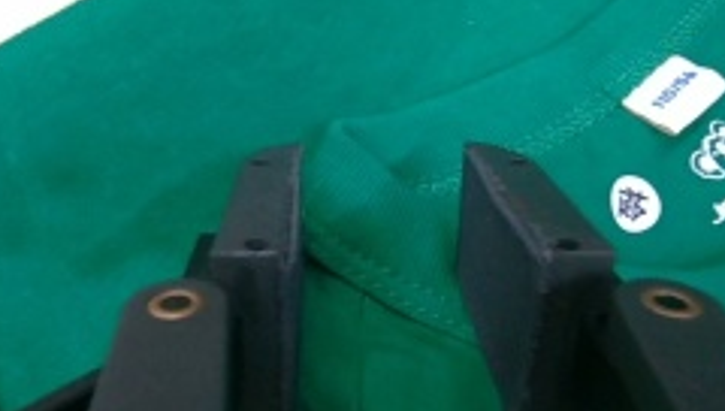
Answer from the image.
[INFO] nearer the camera, the spot at (608, 207) or the spot at (499, 185): the spot at (499, 185)
[INFO] distance camera to the white label located at (675, 95): 5 inches
[INFO] the spot at (67, 74) distance to camera: 4 inches
[INFO] the spot at (231, 77) compared to the spot at (1, 376), nearer: the spot at (1, 376)
[INFO] depth to the spot at (261, 110): 4 inches
[INFO] lens-to-spot at (587, 385) distance: 3 inches
